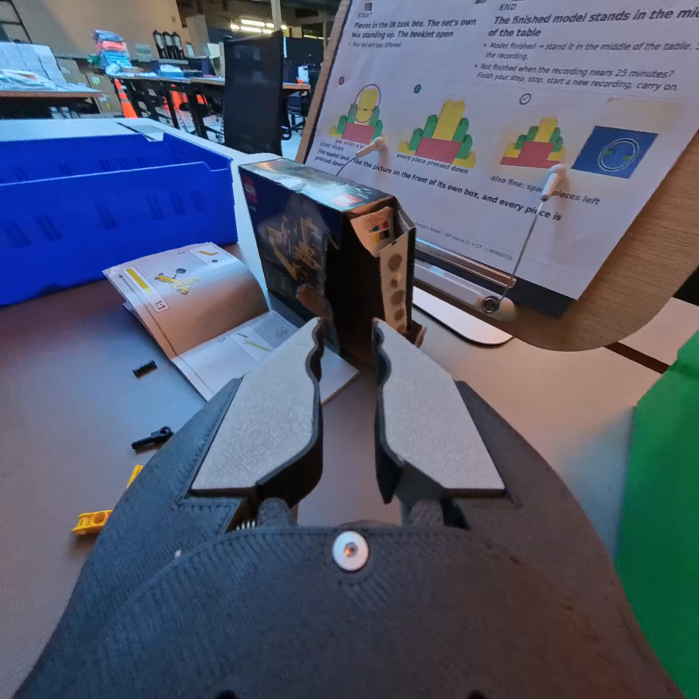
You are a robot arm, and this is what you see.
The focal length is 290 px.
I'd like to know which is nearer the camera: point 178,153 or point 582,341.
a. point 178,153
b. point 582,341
b
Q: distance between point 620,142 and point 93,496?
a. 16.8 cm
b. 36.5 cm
b
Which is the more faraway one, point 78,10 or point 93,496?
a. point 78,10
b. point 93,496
a
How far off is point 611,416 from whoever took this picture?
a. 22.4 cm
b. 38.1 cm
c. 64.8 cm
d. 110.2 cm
a
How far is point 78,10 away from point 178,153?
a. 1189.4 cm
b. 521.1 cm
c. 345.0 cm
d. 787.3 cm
d
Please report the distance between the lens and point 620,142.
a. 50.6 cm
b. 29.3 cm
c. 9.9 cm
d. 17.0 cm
d
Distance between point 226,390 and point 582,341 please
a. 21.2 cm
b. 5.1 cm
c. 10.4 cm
a
